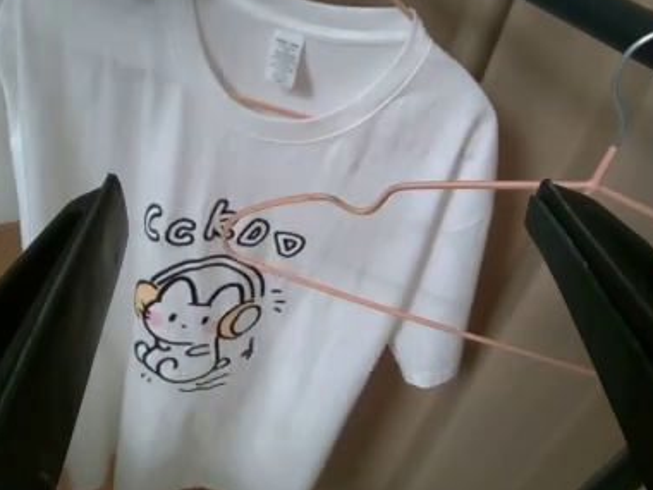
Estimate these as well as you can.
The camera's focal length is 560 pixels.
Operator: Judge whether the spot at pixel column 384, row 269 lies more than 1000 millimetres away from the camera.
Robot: No.
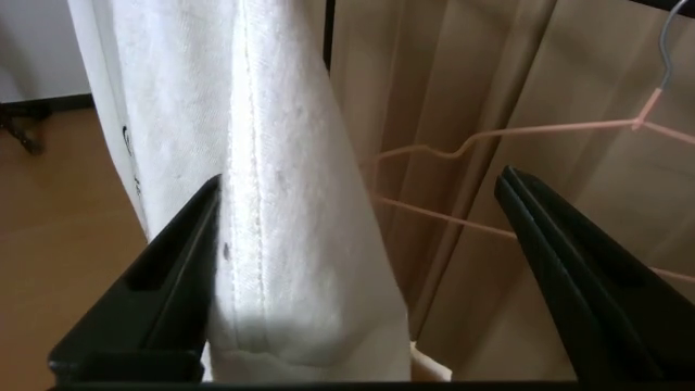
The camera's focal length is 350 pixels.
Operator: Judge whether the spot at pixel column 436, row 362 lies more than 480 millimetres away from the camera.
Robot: Yes.
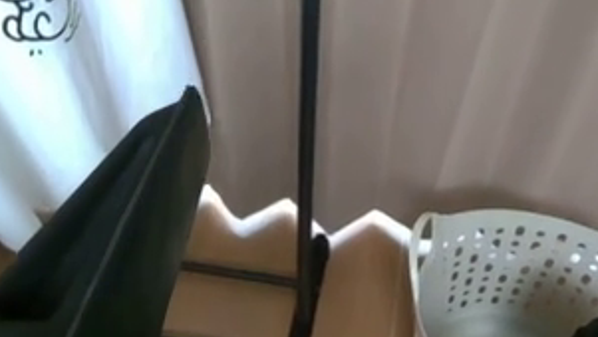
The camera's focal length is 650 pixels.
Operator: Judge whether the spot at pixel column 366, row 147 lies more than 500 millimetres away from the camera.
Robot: Yes.
